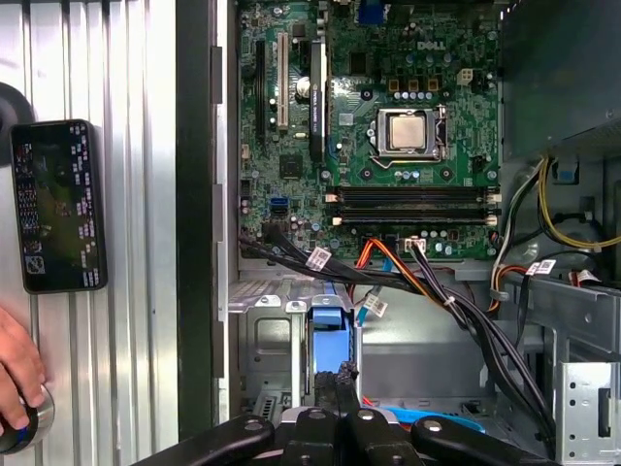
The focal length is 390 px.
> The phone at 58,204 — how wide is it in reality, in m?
0.085 metres
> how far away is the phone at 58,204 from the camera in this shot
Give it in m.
0.368 metres
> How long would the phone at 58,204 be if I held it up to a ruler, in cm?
16.5 centimetres
